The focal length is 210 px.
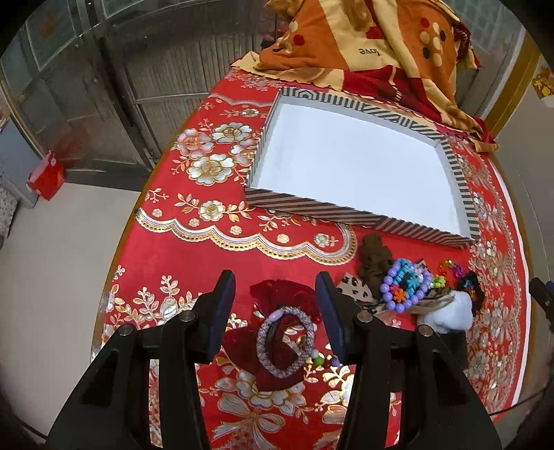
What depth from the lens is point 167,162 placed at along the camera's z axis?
10.14 inches

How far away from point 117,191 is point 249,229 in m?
1.515

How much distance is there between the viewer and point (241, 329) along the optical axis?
0.185 meters

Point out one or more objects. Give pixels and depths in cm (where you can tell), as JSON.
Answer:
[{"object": "brown scrunchie", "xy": [374, 258], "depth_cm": 19.6}, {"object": "striped box", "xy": [360, 211], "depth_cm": 20.4}, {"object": "purple bead bracelet", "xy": [405, 289]}, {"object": "grey beaded bracelet", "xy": [284, 340]}]

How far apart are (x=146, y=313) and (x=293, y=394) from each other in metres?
0.172

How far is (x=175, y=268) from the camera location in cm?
21.0

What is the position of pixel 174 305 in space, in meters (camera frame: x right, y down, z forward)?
(-0.103, 0.082, 0.193)

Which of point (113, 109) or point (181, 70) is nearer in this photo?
point (181, 70)

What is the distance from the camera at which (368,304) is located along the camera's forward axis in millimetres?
187

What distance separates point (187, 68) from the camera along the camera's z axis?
2.059 feet

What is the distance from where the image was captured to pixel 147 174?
1.265 m

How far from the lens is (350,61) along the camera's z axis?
378mm

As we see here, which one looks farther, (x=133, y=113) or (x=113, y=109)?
(x=133, y=113)

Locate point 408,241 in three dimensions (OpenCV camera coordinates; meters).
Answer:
(0.169, 0.019, 0.232)

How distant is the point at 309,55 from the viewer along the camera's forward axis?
377 millimetres

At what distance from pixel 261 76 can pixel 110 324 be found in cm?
53.4

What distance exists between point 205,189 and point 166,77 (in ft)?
2.669

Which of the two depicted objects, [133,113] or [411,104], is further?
[133,113]
